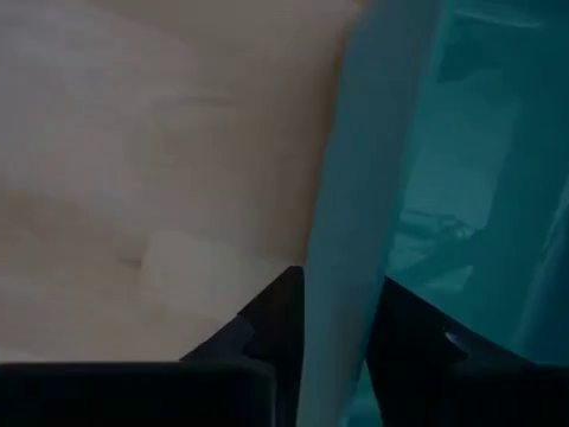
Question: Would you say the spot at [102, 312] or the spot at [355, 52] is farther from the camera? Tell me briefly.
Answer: It would be the spot at [102, 312].

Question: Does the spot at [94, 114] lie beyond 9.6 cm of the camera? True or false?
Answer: true

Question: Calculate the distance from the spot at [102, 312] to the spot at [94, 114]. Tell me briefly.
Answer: It comes to 10.1 cm.

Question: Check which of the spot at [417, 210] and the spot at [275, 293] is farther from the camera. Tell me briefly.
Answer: The spot at [417, 210] is farther.

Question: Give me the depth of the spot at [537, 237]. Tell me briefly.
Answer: Estimated at 22.5 cm.

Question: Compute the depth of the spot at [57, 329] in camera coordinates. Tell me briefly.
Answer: 20.2 cm from the camera.

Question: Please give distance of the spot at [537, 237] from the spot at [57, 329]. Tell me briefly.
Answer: It comes to 27.5 cm.

